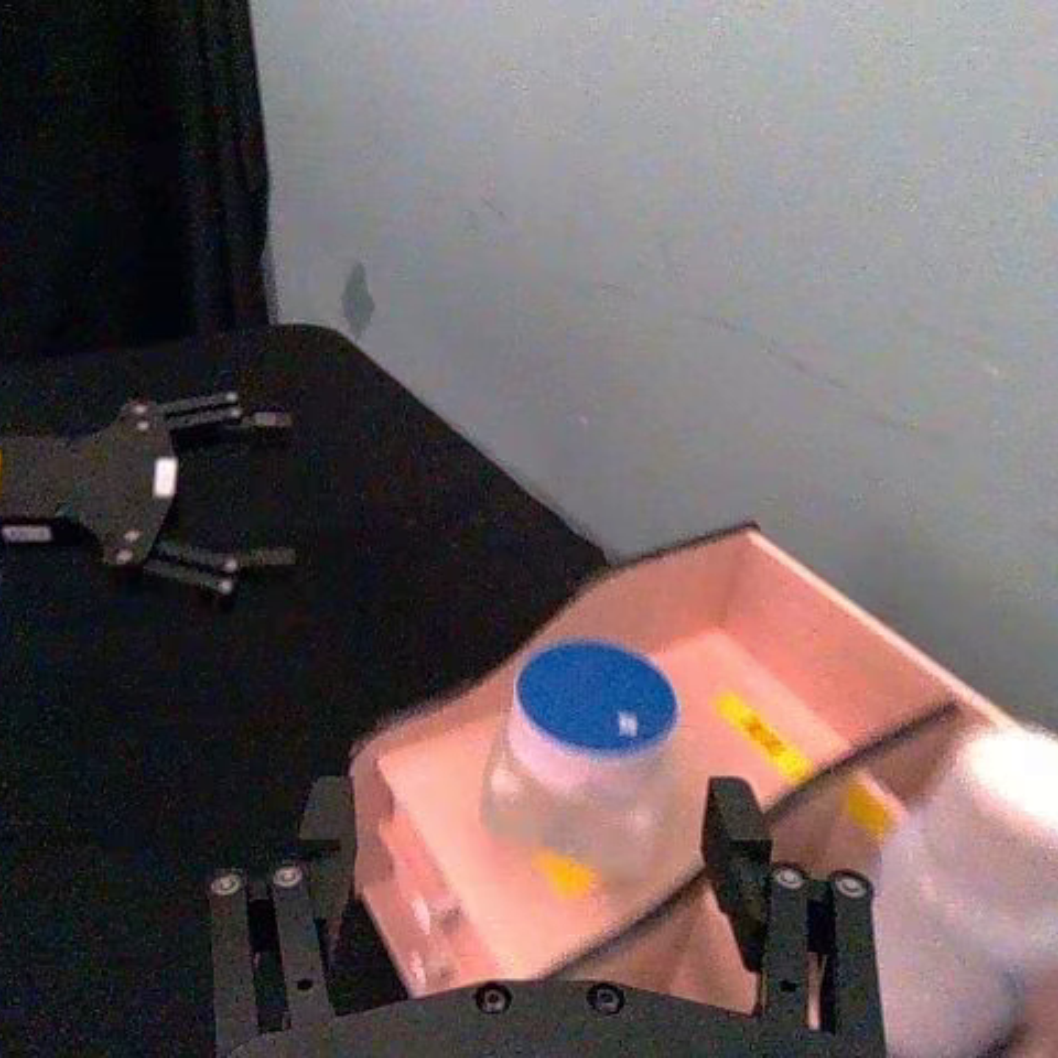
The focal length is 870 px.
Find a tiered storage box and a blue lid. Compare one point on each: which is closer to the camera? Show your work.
Tiered storage box: pixel (455, 774), depth ≈ 31.9 cm
Blue lid: pixel (591, 737), depth ≈ 25.0 cm
Depths: 25.0 < 31.9
Answer: blue lid
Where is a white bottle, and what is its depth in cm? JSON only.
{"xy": [990, 860], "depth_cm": 19.4}
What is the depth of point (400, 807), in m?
0.322
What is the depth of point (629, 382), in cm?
53.2
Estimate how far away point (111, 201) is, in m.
0.864
